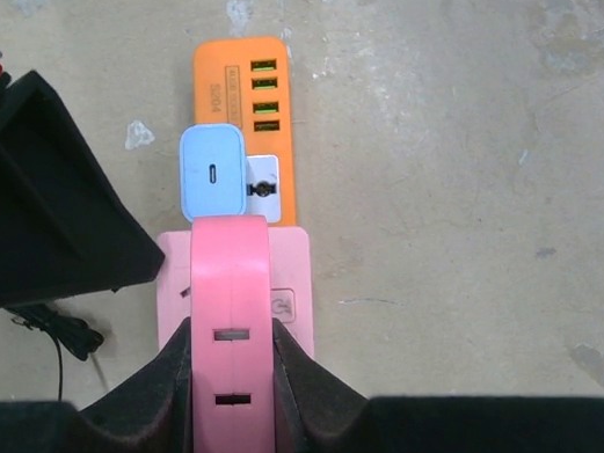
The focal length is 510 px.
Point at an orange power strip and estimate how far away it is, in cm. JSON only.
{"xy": [239, 65], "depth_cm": 25.4}
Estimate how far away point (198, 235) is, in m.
0.10
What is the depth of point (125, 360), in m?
0.28
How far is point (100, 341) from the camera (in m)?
0.27
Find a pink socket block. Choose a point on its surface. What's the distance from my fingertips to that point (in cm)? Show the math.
Where the fingertips would meet: at (233, 330), depth ~ 14.8 cm
Pink socket block: at (228, 245), depth ~ 10.4 cm
Ahead = object depth - fingertip depth = 10.4 - 14.8 = -4.4 cm
Right of the fingertips ~ 0.0 cm
Down from the fingertips ~ -2.5 cm
Distance = sqrt(ahead**2 + right**2 + down**2) = sqrt((-4.4)**2 + 0.0**2 + (-2.5)**2) = 5.1 cm
